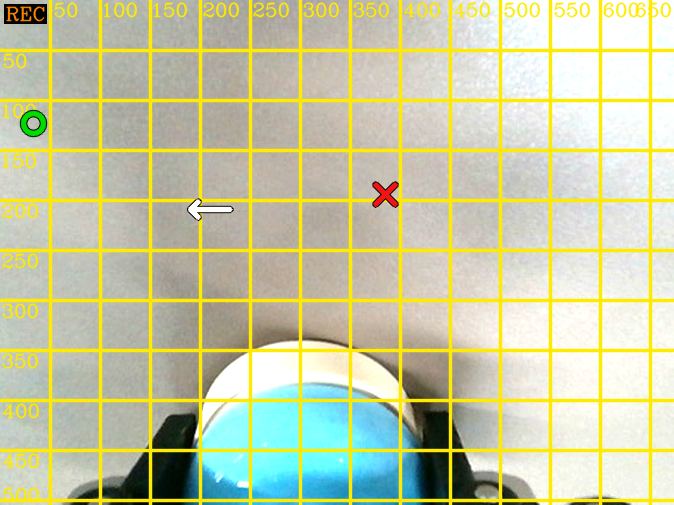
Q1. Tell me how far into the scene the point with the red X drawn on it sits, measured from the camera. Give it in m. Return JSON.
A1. {"answer_m": 0.131}

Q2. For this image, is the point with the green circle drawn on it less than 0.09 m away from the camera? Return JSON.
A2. {"answer": false}

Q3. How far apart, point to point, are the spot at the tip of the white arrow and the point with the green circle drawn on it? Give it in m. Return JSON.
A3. {"answer_m": 0.039}

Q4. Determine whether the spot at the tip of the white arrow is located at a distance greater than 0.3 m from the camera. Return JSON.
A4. {"answer": false}

